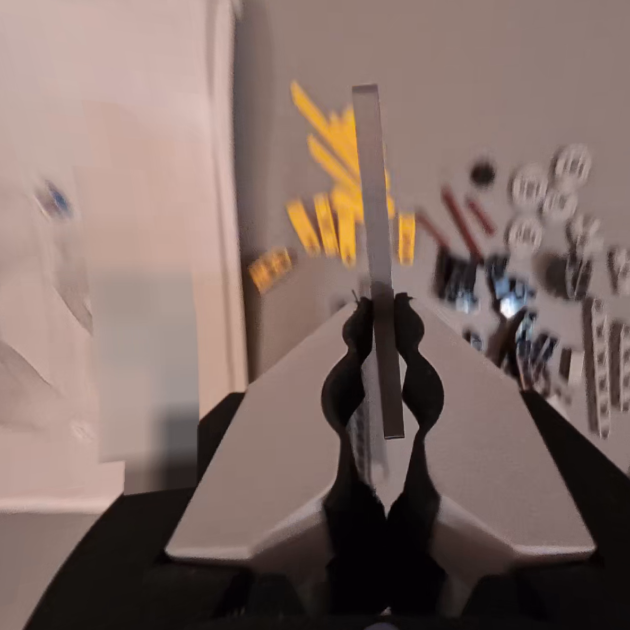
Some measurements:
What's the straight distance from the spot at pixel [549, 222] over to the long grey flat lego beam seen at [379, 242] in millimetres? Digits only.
132
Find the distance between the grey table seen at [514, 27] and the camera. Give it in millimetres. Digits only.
210
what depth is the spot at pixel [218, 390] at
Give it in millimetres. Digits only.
238
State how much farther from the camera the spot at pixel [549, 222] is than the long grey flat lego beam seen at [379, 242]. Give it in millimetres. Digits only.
76
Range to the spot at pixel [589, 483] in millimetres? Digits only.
65
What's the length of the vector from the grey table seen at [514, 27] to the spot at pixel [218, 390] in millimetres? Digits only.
237
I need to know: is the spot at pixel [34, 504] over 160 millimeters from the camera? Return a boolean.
true
